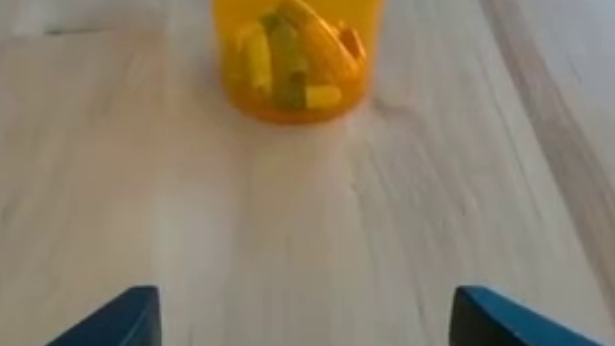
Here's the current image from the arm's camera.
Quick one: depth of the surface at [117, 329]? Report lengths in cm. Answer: 8.7 cm.
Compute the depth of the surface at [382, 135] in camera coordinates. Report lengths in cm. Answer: 17.4 cm.
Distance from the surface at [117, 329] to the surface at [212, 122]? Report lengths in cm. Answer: 9.4 cm.
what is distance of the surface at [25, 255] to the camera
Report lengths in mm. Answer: 146 mm.
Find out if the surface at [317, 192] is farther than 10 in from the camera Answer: No.
